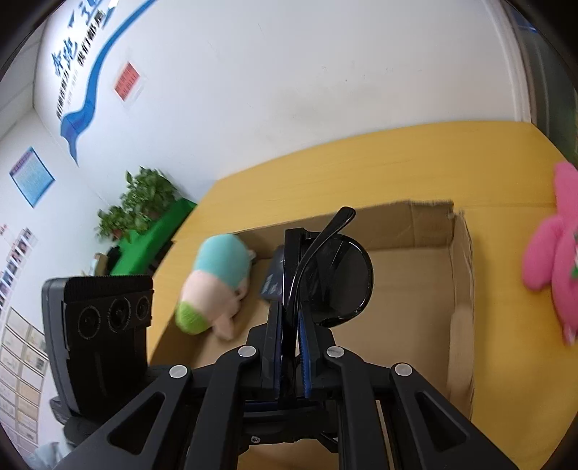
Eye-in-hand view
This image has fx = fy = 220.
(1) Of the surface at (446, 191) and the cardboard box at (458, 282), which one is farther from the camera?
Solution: the surface at (446, 191)
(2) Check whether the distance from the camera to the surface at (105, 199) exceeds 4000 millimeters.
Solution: no
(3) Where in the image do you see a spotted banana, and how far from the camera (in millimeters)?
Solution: I can't see the spotted banana here.
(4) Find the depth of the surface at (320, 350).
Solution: 81 millimeters
